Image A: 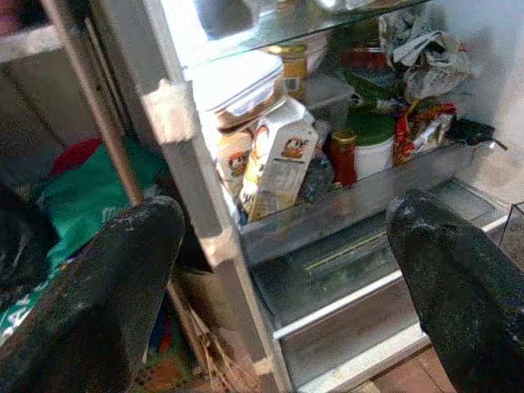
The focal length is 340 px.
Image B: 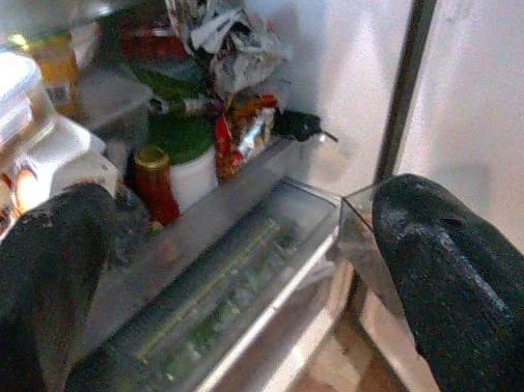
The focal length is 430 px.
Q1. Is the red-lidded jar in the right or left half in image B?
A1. left

